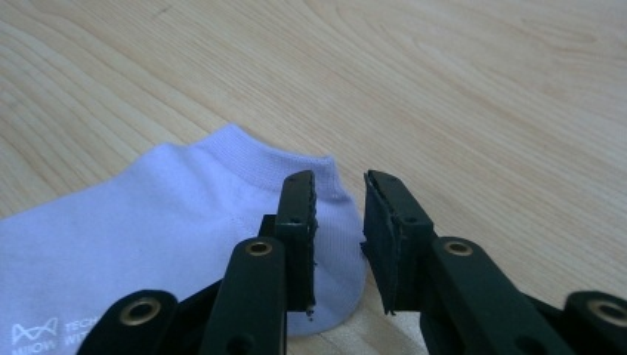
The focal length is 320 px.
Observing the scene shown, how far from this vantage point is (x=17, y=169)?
0.497 ft

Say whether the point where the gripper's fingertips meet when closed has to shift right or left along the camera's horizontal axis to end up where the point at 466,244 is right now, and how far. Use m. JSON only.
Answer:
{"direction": "right", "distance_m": 0.024}

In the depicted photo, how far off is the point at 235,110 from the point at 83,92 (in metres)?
0.089

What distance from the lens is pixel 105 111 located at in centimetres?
16.6

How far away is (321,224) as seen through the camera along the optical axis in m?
0.107

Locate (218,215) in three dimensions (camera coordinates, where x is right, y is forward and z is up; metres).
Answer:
(-0.036, 0.121, -0.014)

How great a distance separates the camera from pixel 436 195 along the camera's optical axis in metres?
0.129

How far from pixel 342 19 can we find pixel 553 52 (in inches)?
4.46

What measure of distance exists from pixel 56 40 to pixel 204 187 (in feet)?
0.518

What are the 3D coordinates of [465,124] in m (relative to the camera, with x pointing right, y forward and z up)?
(0.069, 0.146, 0.024)

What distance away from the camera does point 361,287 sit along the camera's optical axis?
10.5 centimetres

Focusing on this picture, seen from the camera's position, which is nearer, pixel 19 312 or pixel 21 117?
pixel 19 312

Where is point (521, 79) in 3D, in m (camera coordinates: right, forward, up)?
(0.102, 0.157, 0.048)

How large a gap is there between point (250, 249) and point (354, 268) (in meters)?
0.039

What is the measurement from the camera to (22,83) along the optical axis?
0.596 feet

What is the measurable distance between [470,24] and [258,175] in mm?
148

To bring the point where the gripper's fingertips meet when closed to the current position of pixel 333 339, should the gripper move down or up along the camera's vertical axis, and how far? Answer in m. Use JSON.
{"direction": "down", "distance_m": 0.047}

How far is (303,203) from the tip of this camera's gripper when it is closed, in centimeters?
3.3

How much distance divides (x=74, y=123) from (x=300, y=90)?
117mm

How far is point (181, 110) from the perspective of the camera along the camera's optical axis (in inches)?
6.40

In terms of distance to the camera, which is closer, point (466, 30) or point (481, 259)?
point (481, 259)

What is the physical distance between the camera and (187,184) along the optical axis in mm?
138

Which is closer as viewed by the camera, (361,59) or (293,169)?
(293,169)

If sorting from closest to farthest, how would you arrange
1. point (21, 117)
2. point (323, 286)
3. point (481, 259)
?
point (481, 259) → point (323, 286) → point (21, 117)

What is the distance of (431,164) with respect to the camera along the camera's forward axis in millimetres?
136

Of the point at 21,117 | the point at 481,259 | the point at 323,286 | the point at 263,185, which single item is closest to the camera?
the point at 481,259

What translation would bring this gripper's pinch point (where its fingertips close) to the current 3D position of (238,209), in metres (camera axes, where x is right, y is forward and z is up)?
(-0.036, 0.004, -0.005)
